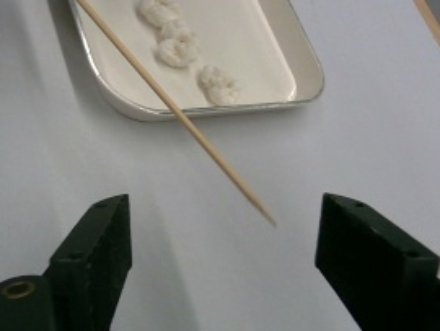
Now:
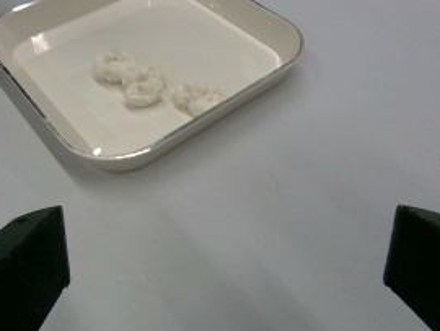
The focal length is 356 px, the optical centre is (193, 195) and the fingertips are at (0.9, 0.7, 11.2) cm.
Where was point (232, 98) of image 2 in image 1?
[249, 106]
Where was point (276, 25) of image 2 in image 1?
[308, 60]
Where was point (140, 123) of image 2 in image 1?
[161, 79]
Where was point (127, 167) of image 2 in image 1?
[134, 115]
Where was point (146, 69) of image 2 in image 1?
[189, 33]
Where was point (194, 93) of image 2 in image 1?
[220, 81]
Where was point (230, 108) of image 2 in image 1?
[242, 112]
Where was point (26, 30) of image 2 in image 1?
out of view
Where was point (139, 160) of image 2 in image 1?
[149, 116]
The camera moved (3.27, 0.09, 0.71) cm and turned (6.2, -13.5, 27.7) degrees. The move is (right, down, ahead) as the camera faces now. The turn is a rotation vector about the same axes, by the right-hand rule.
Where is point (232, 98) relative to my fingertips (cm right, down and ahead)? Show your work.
Same point in image 1: (249, 106)
Lens distortion: small
With the camera's turn undone = (249, 106) rotated by (-6.2, 13.5, -27.7) degrees = (293, 105)
Disparity in x = 293 - 232 = 61 px
Pixels from centre = 293 - 193 = 100 px
Depth = (focal length * move right - pixels from centre * move ahead) / disparity = (356 * 3.27 - 100 * 0.71) / 61 = (1164.12 - 71) / 61 = 1093.12 / 61 = 17.9 cm
Right of the camera = (x - centre x) * depth / focal length = (232 - 193) * 17.9 / 356 = 2.0 cm
Down from the camera = (y - centre y) * depth / focal length = (98 - 195) * 17.9 / 356 = -4.9 cm
From the fingertips = (right, down, depth) - fingertips = (2.0, -4.9, 17.9) - (0.9, 0.7, 11.2) = (1.1, -5.6, 6.7) cm
If I closed now, would that point be between the fingertips? no
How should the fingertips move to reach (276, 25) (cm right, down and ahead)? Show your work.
Same point in image 1: (308, 60)
Lens distortion: small
With the camera's turn undone = (308, 60) rotated by (-6.2, 13.5, -27.7) degrees = (325, 33)
Disparity in x = 325 - 276 = 49 px
Pixels from centre = 325 - 193 = 132 px
Depth = (focal length * move right - pixels from centre * move ahead) / disparity = (356 * 3.27 - 132 * 0.71) / 49 = (1164.12 - 93.72) / 49 = 1070.4 / 49 = 21.8 cm
Right of the camera = (x - centre x) * depth / focal length = (276 - 193) * 21.8 / 356 = 5.1 cm
Down from the camera = (y - centre y) * depth / focal length = (25 - 195) * 21.8 / 356 = -10.4 cm
From the fingertips = (right, down, depth) - fingertips = (5.1, -10.4, 21.8) - (0.9, 0.7, 11.2) = (4.2, -11.1, 10.6) cm
If I closed now, would that point be between the fingertips? no
